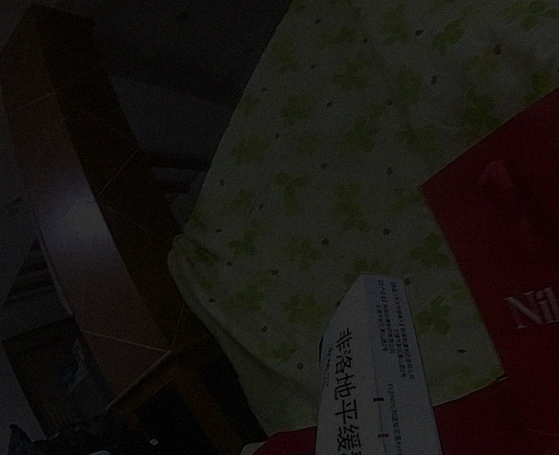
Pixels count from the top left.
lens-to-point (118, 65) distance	2.7 meters
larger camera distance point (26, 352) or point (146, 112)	point (26, 352)
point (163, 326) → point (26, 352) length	4.1 meters
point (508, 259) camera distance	0.3 meters
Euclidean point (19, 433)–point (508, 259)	1.3 meters
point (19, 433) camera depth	1.0 meters
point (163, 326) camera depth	1.3 meters
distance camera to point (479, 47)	0.6 meters
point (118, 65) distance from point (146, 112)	0.5 meters
